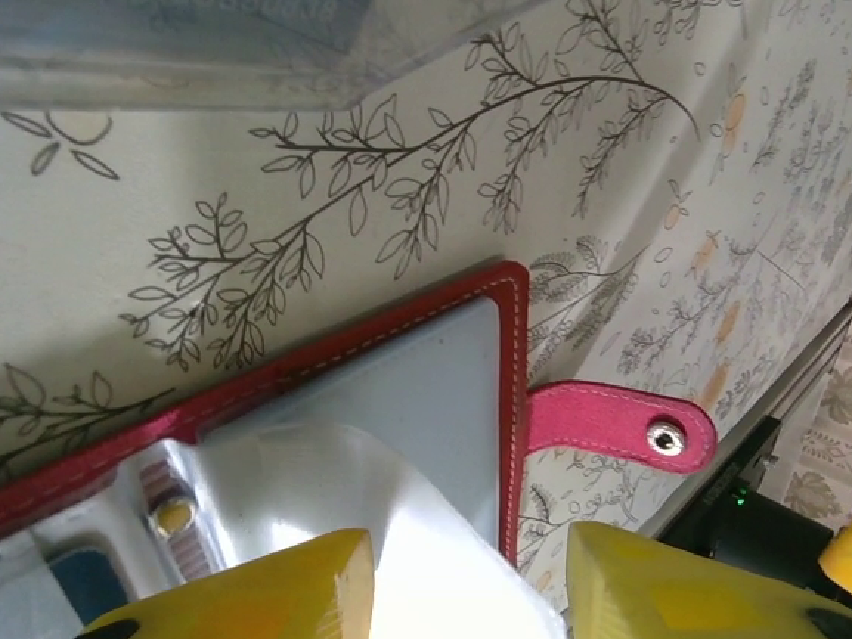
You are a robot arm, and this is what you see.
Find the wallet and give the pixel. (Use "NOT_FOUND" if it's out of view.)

x=411, y=363

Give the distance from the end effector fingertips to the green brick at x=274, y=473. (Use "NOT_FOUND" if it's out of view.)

NOT_FOUND

